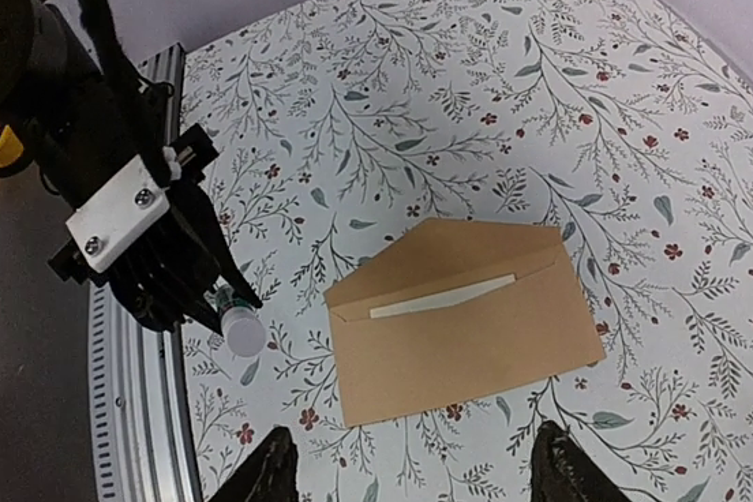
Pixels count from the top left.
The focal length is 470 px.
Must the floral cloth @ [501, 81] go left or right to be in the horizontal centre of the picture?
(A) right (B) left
B
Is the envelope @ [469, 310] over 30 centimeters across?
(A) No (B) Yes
A
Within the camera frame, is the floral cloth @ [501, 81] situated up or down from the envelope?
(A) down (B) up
B
